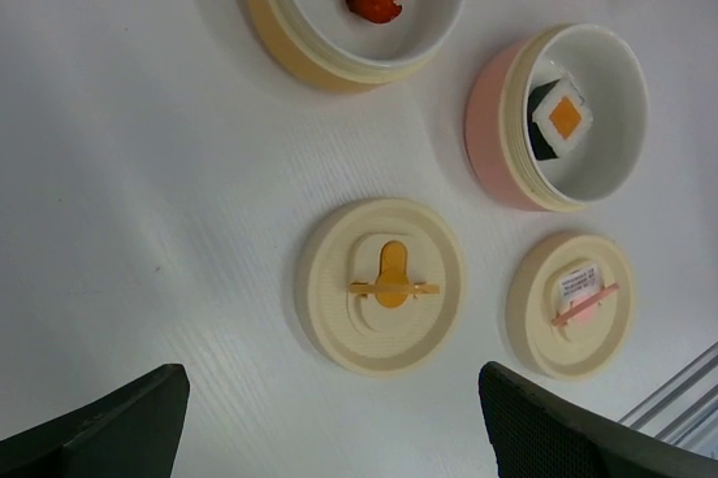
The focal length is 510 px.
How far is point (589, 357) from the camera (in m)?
0.408
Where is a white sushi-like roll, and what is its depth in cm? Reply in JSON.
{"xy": [559, 114], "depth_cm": 32.8}
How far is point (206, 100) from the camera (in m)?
0.278
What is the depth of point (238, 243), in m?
0.297
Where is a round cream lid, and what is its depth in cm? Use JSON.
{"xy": [380, 283], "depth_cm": 30.0}
